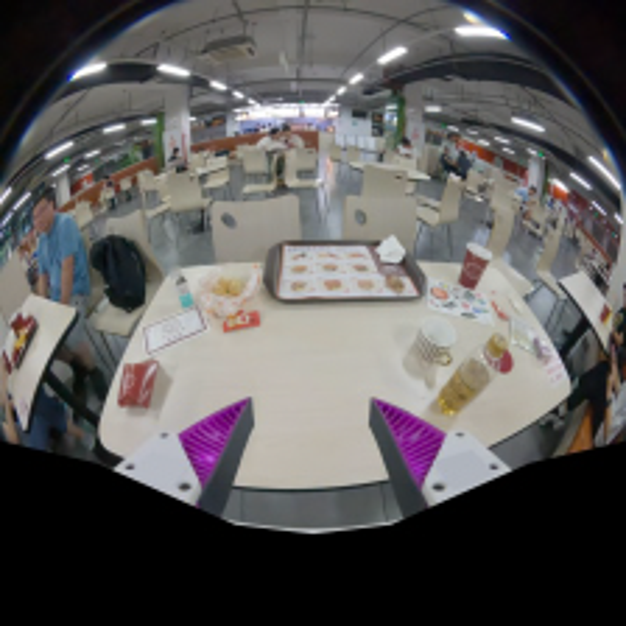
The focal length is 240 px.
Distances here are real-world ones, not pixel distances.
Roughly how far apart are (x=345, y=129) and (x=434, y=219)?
5.963m

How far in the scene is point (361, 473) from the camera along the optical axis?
0.282 meters

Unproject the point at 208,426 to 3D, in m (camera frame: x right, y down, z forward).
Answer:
(-0.053, 0.057, 0.103)

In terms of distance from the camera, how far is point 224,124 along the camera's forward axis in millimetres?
5065

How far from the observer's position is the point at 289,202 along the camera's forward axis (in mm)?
815

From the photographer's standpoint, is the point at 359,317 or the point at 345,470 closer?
the point at 345,470

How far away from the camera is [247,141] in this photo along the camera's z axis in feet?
16.851

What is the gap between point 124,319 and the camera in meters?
0.871

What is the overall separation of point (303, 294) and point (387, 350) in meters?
0.232

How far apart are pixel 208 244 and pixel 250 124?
5.592 metres

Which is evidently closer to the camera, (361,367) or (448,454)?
(448,454)

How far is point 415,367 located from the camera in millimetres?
420

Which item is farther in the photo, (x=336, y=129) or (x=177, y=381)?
(x=336, y=129)

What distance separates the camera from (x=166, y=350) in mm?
432

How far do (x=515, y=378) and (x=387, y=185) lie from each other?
1637 millimetres

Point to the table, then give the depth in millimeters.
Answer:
(308, 364), 427 millimeters

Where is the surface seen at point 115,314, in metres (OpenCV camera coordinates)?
(-0.973, 0.014, 0.894)

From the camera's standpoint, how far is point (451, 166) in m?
4.748
